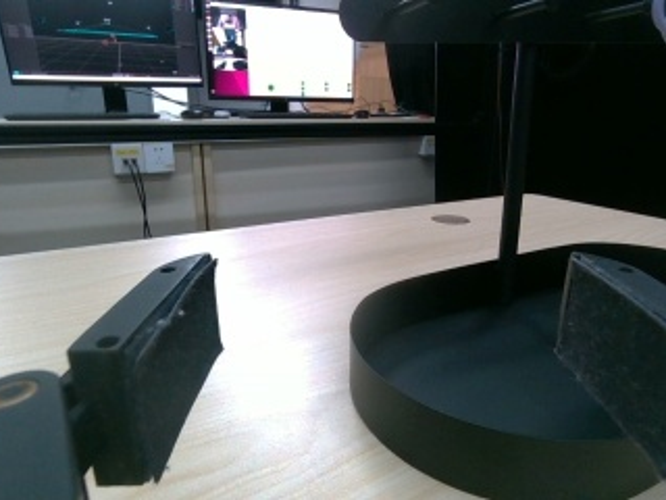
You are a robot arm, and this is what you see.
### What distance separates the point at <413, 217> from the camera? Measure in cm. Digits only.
57.9

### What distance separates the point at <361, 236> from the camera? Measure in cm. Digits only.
49.8

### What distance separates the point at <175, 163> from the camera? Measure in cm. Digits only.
137.5

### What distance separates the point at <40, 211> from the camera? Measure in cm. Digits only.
125.2

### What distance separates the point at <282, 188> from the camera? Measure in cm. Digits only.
150.6

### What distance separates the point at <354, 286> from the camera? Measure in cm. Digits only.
36.5

